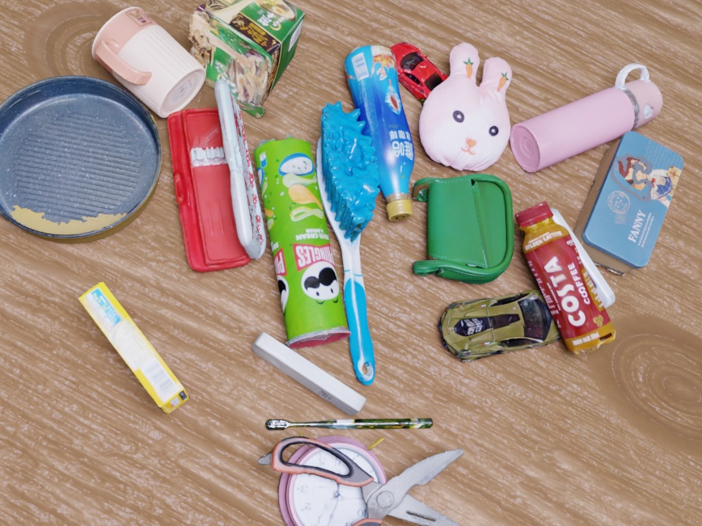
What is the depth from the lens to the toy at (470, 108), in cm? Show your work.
Opposite edges: (464, 42), (464, 170)
Actual size across the line of sight ~ 15.9 cm
Size in pixels = 170 - 42 = 128 px
Focal length ~ 740 px
Depth = focal length * actual size / size in pixels = 740 * 15.9 / 128 = 91.9 cm
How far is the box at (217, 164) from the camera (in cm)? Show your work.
Opposite edges: (215, 83), (248, 262)
Actual size across the line of sight ~ 20.4 cm
Size in pixels = sqrt((248 - 215)**2 + (262 - 83)**2) = 182 px
Depth = focal length * actual size / size in pixels = 740 * 20.4 / 182 = 82.9 cm
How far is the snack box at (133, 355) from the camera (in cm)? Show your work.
Opposite edges: (88, 289), (178, 407)
Actual size across the line of sight ~ 15.4 cm
Size in pixels = sqrt((178 - 88)**2 + (407 - 289)**2) = 148 px
Depth = focal length * actual size / size in pixels = 740 * 15.4 / 148 = 77.0 cm
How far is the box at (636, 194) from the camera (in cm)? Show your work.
Opposite edges: (651, 139), (601, 266)
Actual size across the line of sight ~ 16.9 cm
Size in pixels = sqrt((651 - 601)**2 + (266 - 139)**2) = 136 px
Depth = focal length * actual size / size in pixels = 740 * 16.9 / 136 = 92.0 cm
